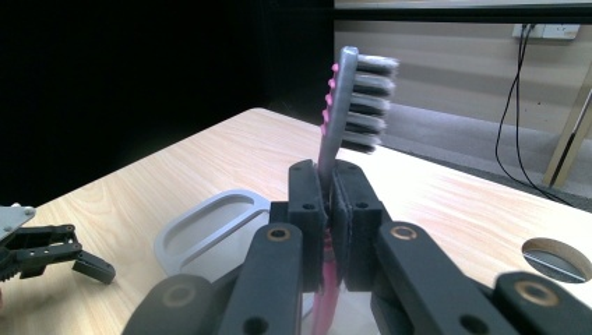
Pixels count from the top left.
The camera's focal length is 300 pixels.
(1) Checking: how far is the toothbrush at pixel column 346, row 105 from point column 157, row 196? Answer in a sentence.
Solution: The straight-line distance between the toothbrush at pixel column 346, row 105 and point column 157, row 196 is 16.5 in.
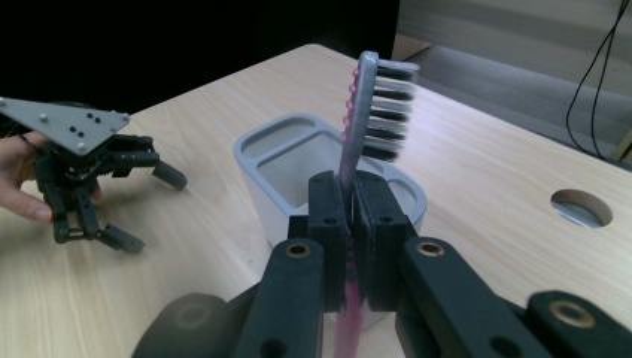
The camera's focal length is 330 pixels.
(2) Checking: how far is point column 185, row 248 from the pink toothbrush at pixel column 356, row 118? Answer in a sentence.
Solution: The straight-line distance between point column 185, row 248 and the pink toothbrush at pixel column 356, row 118 is 11.7 in.
